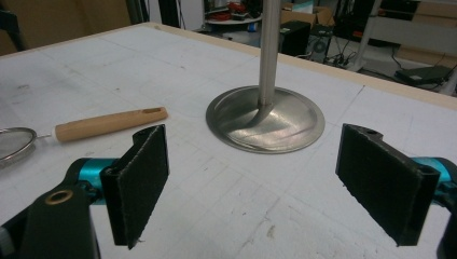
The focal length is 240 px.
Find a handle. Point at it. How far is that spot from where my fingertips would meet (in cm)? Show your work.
Where the fingertips would meet: at (246, 142), depth ≈ 11.2 cm
Handle: at (110, 124), depth ≈ 26.6 cm
Ahead = object depth - fingertip depth = 26.6 - 11.2 = 15.4 cm
Right of the fingertips ≈ -14.3 cm
Down from the fingertips ≈ -1.2 cm
Distance = sqrt(ahead^2 + right^2 + down^2) = sqrt(15.4^2 + (-14.3)^2 + (-1.2)^2) = 21.0 cm
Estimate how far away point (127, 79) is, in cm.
38.5
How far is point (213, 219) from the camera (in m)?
0.184
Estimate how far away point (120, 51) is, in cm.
49.4
